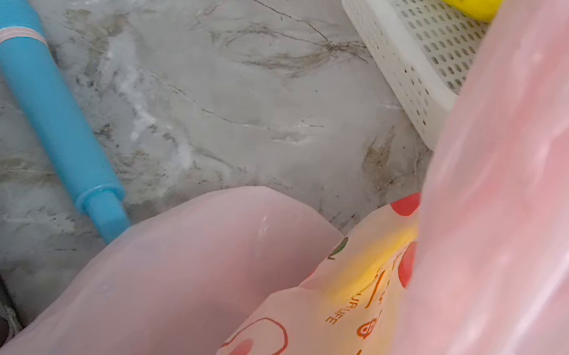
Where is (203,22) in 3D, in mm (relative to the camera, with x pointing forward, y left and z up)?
(463, 66, 131)

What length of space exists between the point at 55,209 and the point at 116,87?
0.351ft

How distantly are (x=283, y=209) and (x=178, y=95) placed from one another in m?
0.153

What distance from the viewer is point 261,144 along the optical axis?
1.310 ft

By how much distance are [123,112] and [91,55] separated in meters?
0.060

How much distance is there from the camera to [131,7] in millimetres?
468

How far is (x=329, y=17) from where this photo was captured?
475 mm

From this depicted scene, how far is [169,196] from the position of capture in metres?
0.375

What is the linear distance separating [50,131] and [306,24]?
0.233m

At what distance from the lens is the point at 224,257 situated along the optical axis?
31.6 cm

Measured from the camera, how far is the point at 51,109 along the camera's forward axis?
37.3cm

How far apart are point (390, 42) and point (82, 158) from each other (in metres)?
0.223

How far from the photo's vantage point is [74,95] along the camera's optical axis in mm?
418

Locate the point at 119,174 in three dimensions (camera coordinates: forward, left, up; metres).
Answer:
(0.384, 0.115, 0.000)

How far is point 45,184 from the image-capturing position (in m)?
0.377

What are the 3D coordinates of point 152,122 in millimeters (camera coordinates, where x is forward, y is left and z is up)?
(407, 98, 38)

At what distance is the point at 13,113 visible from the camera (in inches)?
15.99
